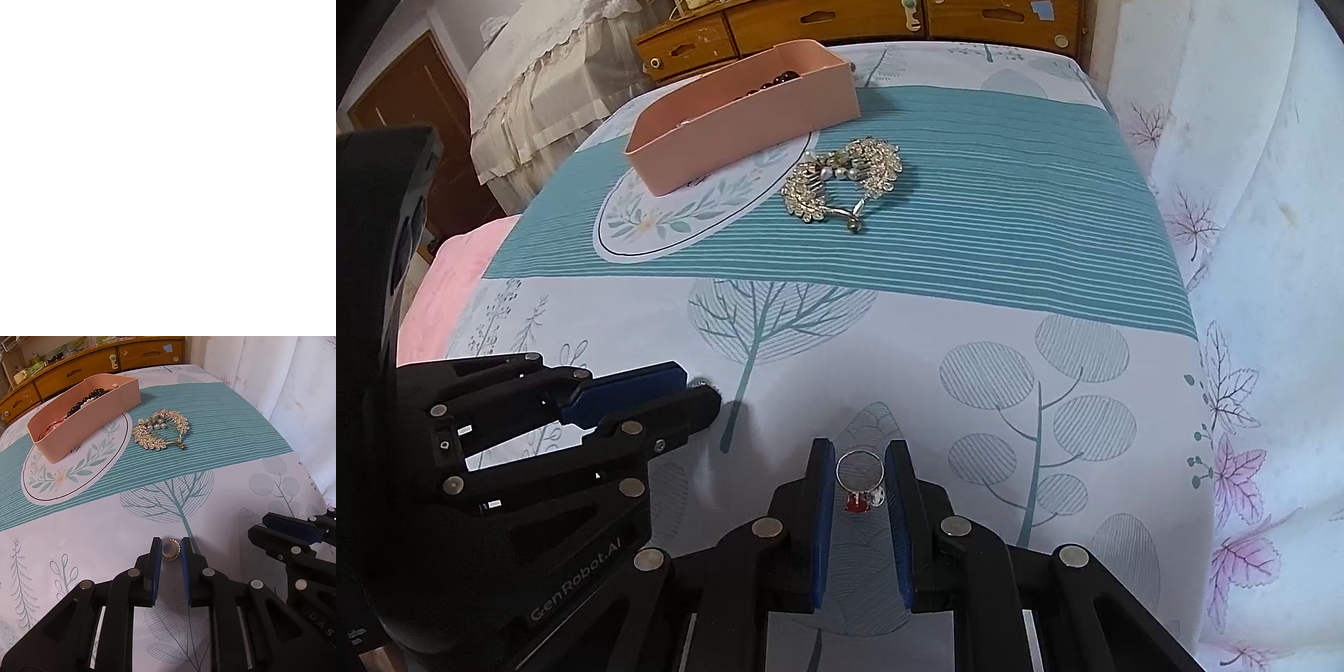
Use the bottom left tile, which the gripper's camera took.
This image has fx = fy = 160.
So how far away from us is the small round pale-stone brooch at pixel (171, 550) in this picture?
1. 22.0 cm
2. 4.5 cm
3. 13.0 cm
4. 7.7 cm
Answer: 3
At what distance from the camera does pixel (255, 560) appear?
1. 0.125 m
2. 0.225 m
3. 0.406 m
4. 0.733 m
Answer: 1
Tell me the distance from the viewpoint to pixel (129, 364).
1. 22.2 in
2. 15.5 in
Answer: 1
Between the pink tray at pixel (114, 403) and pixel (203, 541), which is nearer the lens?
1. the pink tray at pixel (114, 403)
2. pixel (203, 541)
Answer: 2
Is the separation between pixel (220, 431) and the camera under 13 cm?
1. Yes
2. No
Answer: 2
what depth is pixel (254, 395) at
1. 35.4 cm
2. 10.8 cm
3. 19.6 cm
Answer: 1
